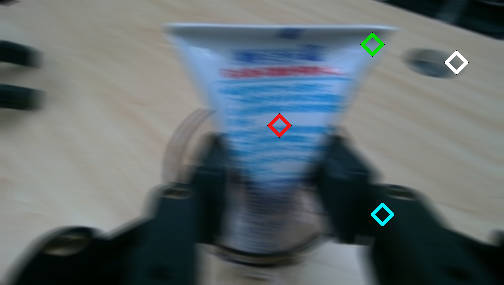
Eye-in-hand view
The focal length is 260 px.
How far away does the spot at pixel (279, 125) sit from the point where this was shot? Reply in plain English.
That's 8 centimetres.
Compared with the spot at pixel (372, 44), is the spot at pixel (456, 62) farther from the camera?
Yes.
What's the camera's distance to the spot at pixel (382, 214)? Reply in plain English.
I'd estimate 7 centimetres.
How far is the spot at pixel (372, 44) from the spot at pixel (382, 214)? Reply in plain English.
I get 5 centimetres.
